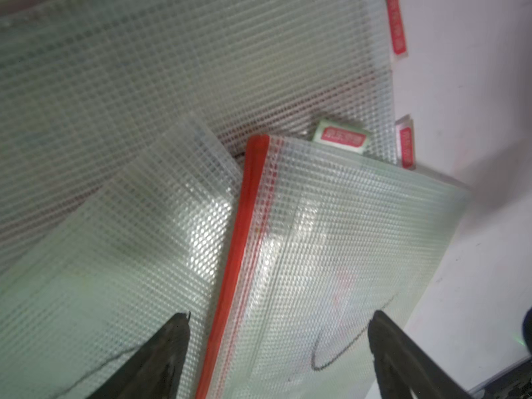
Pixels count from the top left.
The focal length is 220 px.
is it lined up with the label @ <343, 138> within 42 millimeters or not
Reply YES or NO.
Answer: NO
How far does the arm still need to advance before the fingertips are even with the label @ <343, 138>? Tell me briefly.
Answer: Approximately 57 millimeters.
